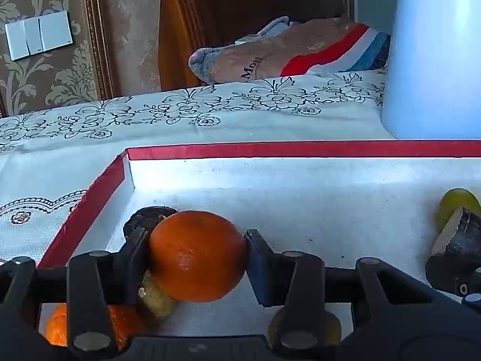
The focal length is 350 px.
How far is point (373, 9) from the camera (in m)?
3.014
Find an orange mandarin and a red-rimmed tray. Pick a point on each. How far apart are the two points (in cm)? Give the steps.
Orange mandarin: at (198, 255), depth: about 12.6 cm
Red-rimmed tray: at (294, 149), depth: about 25.0 cm
Offset across the image: about 8.1 cm
Depth offset = 25.0 - 12.6 = 12.4 cm
Straight-line distance = sqrt(offset across the image^2 + depth offset^2) = sqrt(8.1^2 + 12.4^2) = 14.8 cm
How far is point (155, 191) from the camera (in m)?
0.265
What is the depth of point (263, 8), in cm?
140.0
